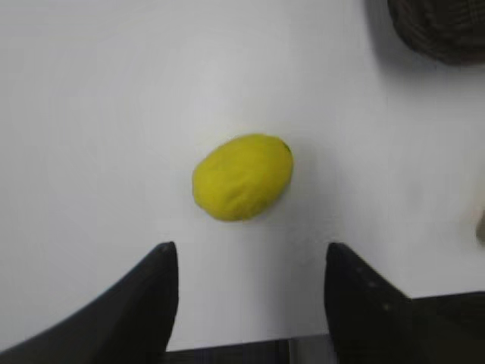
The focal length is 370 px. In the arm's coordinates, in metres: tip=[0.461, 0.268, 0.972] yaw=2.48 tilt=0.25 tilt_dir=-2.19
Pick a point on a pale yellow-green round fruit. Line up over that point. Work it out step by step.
Pale yellow-green round fruit: at (242, 177)
Going straight down, the gripper lands at: (251, 189)
Offset right in the image ≈ -0.007 m
Offset up in the image ≈ 0.010 m
Image right, in the arm's axes = (cos(yaw), sin(yaw)) = (cos(2.48), sin(2.48)) = (-0.789, 0.614)
Image up, in the arm's axes = (-sin(yaw), cos(yaw)) = (-0.614, -0.789)
Move = offset right × image right + offset up × image up = -0.007 × (-0.789, 0.614) + 0.010 × (-0.614, -0.789) = (-0.001, -0.012) m
Goal = tip + move = (0.461, 0.268) + (-0.001, -0.012) = (0.460, 0.256) m
Length of the move = √((-0.001)² + (-0.012)²) = 0.012 m
Lined up before the move (within 0.02 m)? 0.012 < 0.02, so yes
